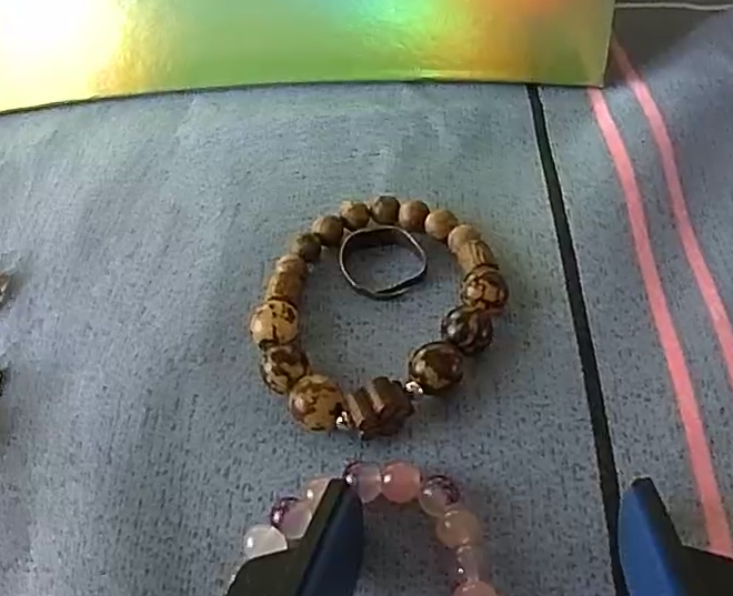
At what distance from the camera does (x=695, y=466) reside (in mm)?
125

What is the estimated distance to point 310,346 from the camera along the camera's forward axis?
0.158 m

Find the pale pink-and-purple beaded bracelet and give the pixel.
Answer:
(463, 592)

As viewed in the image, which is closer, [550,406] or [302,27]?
[550,406]

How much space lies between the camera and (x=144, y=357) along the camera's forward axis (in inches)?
6.38

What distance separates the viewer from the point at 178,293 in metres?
0.175

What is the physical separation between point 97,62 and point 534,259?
17.5 cm

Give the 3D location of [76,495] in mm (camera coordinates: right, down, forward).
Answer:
(-67, 43, 140)

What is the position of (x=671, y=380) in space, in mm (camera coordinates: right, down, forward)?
(67, 18, 139)

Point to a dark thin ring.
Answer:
(385, 264)

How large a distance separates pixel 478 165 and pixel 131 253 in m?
0.102

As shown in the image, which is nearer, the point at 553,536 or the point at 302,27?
the point at 553,536

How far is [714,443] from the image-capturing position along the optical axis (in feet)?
0.417

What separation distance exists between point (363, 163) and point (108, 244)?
79 millimetres

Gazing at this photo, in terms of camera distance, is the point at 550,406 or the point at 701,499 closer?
the point at 701,499

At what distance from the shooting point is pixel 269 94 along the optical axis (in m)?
0.231

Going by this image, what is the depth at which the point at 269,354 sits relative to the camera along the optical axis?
0.147 metres

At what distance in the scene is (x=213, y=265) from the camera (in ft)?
0.590

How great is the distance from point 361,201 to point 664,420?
9.4 cm
